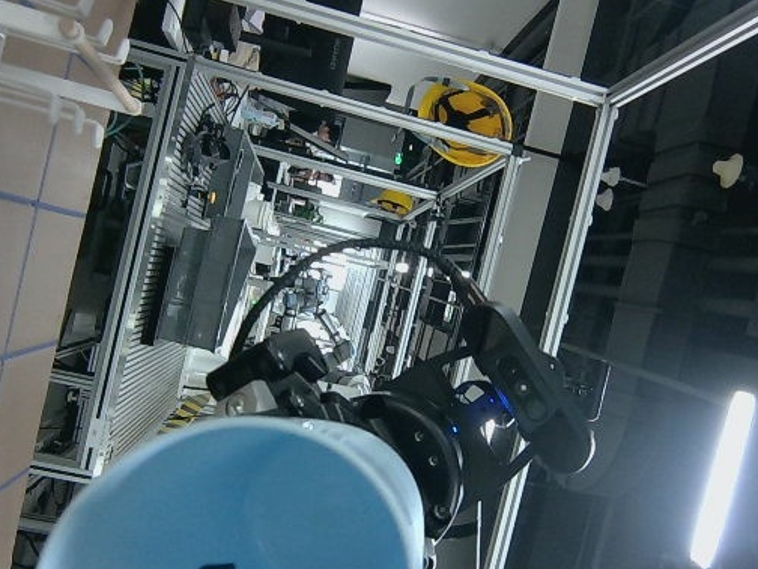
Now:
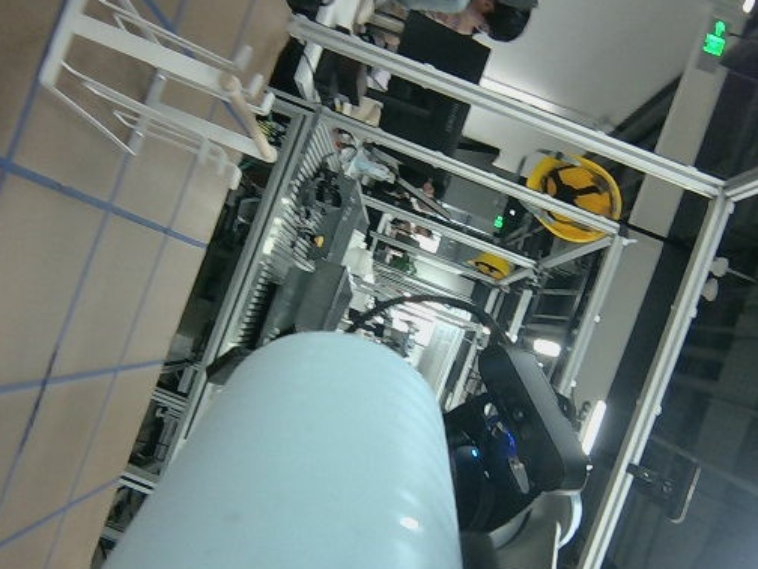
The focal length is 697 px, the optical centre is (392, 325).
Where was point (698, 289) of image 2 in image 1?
[592, 199]
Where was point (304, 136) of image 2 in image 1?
[180, 88]
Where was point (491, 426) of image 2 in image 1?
moved
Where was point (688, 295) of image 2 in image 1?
[583, 206]
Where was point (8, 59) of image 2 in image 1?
out of view
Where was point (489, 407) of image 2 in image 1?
moved
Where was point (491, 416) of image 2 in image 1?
moved
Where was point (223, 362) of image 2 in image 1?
moved
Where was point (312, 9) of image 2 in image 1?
out of view
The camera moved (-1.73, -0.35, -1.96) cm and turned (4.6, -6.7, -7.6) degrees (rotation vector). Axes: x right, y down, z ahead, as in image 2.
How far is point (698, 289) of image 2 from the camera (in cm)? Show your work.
Same point in image 1: (592, 199)
Lens distortion: small
With the camera's turn undone = (592, 199) rotated by (-4.6, 6.7, 7.6) degrees = (693, 286)
Disparity in x = 693 − 698 = -5 px, too small to triangulate
Estimated depth ≈ 135.9 cm
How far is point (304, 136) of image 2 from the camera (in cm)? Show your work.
Same point in image 1: (180, 88)
Lens distortion: small
With the camera's turn undone = (180, 88) rotated by (-4.6, 6.7, 7.6) degrees = (298, 135)
Disparity in x = 298 − 304 = -6 px, too small to triangulate
Estimated depth ≈ 196.3 cm
